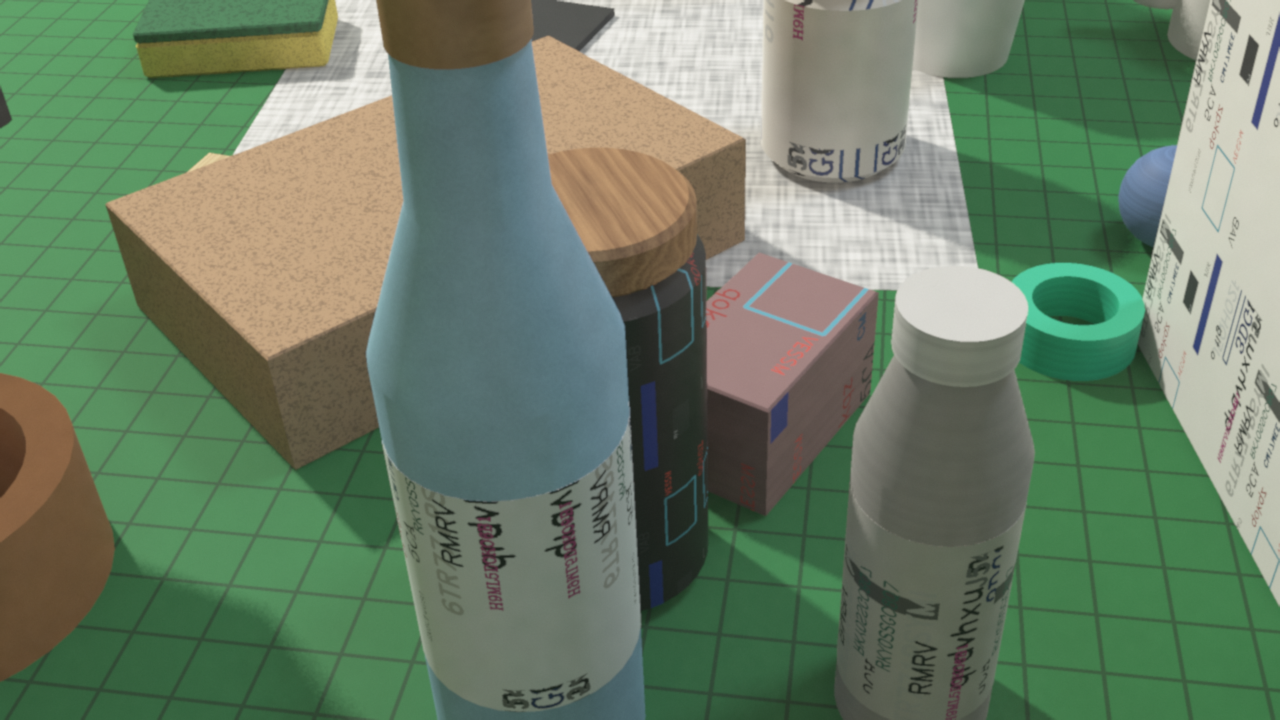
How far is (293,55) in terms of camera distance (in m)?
0.745

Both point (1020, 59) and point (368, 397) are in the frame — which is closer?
point (368, 397)

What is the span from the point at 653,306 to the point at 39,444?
8.27 inches

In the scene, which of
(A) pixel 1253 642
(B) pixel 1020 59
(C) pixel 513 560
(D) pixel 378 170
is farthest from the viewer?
(B) pixel 1020 59

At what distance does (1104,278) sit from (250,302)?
32.0 centimetres

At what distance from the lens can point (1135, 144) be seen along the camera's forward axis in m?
0.657

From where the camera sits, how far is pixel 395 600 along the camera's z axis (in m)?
0.448

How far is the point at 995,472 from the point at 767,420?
0.398ft

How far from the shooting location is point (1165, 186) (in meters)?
0.561

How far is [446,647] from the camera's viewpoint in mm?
357

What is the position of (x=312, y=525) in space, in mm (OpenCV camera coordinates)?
(-111, 56, 477)

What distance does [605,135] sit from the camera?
578 mm

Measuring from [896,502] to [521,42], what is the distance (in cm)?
14.5

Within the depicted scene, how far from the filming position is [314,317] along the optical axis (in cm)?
48.4

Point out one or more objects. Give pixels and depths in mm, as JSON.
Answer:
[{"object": "box", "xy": [781, 374], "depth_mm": 457}]

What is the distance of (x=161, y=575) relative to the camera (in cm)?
46.1

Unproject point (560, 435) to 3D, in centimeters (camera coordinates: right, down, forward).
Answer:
(-1.8, 1.7, 31.0)

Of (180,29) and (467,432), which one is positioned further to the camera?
(180,29)
